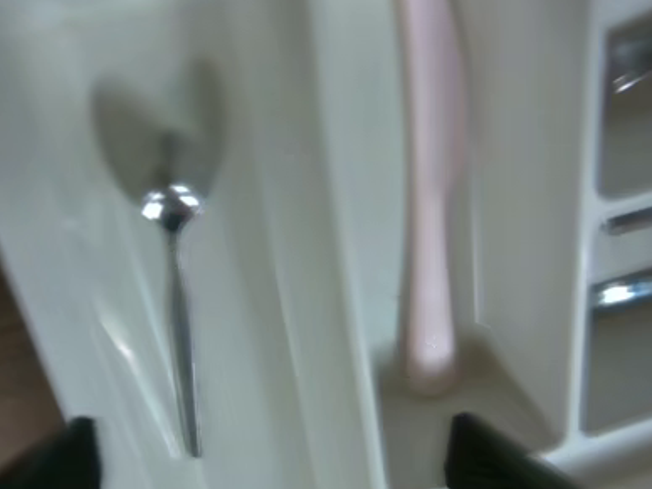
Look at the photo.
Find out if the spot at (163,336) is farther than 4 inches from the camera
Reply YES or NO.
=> YES
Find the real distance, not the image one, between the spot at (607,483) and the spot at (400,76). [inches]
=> 10.1 inches
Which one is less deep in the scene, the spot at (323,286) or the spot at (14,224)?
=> the spot at (14,224)
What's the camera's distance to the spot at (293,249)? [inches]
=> 8.1 inches
